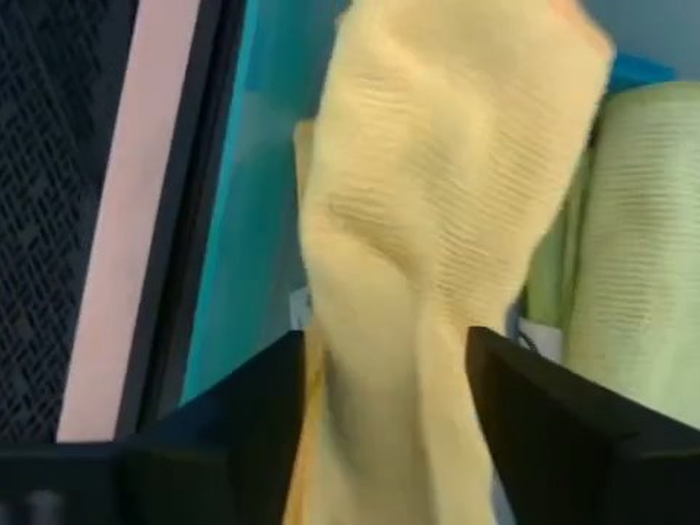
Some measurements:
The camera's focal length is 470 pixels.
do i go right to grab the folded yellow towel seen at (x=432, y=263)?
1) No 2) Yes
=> 2) Yes
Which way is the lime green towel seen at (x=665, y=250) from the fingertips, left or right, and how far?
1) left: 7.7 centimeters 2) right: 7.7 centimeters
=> 2) right: 7.7 centimeters
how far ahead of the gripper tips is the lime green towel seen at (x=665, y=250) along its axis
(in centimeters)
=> 2.3 centimeters
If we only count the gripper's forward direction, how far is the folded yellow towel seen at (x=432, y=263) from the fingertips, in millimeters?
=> 13 millimeters
